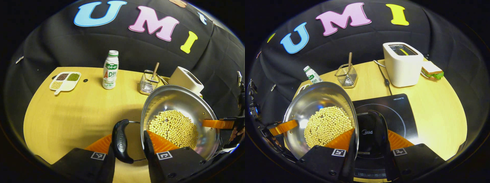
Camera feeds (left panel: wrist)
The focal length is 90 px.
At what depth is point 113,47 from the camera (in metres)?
0.529

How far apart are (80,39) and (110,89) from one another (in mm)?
463

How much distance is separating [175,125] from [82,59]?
0.688 meters

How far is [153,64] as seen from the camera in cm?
68.5

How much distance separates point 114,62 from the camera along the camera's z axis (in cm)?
32.4

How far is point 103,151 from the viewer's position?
0.233ft

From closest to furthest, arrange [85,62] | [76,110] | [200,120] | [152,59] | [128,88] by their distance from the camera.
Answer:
[200,120] < [76,110] < [128,88] < [85,62] < [152,59]

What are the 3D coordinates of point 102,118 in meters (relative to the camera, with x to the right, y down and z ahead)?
(-0.077, 0.114, 0.298)

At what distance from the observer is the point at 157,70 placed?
73.7cm

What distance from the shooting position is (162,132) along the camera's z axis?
0.541 ft

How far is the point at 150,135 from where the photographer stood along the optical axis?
0.347 ft

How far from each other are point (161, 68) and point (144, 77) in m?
0.407

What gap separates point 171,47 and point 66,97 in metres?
0.868

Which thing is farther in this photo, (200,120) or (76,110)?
(76,110)

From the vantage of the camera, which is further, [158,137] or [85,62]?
[85,62]

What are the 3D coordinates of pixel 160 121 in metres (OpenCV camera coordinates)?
(0.096, 0.088, 0.187)

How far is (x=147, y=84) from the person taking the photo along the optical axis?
0.422 meters

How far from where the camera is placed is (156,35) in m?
0.481

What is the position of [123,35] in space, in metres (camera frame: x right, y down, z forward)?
(-0.005, -0.444, 0.472)

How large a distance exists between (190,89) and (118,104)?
1.309 feet

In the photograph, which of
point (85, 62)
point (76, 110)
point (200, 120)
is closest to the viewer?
point (200, 120)

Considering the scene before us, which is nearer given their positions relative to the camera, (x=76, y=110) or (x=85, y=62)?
(x=76, y=110)

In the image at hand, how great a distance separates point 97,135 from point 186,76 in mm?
552
